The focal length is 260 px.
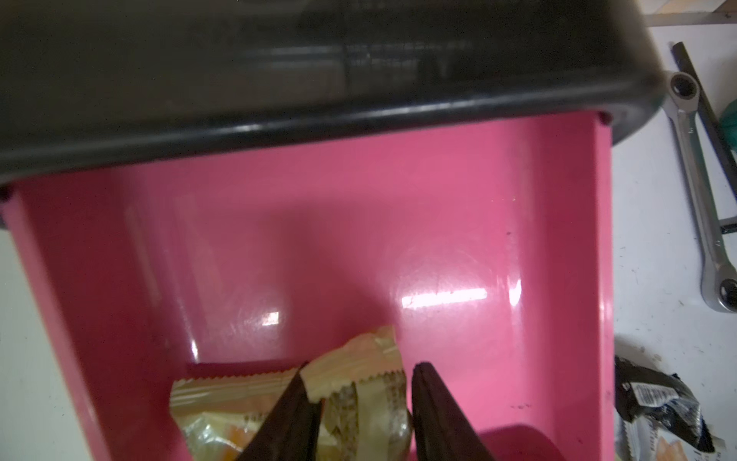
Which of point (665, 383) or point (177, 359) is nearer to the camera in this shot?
point (177, 359)

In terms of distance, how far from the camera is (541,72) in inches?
2.30

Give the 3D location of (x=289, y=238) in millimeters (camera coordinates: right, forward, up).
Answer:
(-32, 105, -4)

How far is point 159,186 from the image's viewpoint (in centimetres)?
9.7

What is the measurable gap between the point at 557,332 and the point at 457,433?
0.075 metres

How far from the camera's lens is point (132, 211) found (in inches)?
3.77

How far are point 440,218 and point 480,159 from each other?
2.8 cm

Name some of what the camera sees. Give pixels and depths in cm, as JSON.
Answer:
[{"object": "yellow cookie packet", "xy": [359, 356], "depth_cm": 8.6}]

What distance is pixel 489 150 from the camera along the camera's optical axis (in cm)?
10.6

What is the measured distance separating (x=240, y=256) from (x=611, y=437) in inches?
6.15

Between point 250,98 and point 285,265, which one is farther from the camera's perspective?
point 285,265

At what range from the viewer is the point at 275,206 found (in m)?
0.103

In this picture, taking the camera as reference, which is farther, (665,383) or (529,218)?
(665,383)

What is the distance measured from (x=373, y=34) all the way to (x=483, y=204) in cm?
7.7

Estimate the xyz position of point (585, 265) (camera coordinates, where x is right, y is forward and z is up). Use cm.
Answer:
(7.7, 9.0, -1.2)

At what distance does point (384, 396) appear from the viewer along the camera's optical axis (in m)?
0.080

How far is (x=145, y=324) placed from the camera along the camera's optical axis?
9.8 cm

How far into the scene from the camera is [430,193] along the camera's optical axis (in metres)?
0.107
